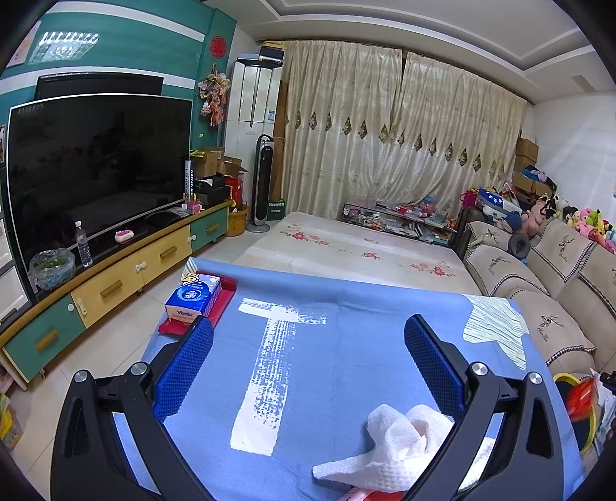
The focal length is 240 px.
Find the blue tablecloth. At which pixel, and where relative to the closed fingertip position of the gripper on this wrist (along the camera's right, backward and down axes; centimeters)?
(347, 347), offset (5.0, -13.8, 7.7)

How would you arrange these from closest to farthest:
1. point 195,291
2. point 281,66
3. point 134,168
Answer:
point 195,291
point 134,168
point 281,66

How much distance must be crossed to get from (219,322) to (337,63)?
2.891 meters

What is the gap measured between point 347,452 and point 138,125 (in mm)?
1780

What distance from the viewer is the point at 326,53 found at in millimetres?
1995

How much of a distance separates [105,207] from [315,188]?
2.201m

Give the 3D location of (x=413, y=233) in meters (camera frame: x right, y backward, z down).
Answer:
(1.108, -2.251, -0.214)

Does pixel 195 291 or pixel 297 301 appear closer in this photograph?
pixel 195 291

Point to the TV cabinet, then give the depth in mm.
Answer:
[116, 281], 991 mm

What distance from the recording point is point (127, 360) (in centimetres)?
83.5

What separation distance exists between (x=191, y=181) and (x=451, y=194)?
106.32 inches

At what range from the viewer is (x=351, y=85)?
83.61 inches

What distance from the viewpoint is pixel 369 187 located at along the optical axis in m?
2.623

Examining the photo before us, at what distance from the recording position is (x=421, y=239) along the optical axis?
221.7 cm

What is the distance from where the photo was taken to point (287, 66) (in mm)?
2156

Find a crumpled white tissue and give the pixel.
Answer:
(393,436)

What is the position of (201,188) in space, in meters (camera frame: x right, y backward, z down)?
(-0.841, -1.740, -0.534)

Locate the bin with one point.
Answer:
(564, 380)

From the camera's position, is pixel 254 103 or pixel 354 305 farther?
pixel 254 103

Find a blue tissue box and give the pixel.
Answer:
[193,297]

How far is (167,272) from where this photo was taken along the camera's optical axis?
1510 millimetres

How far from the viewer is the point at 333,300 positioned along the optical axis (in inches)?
13.16
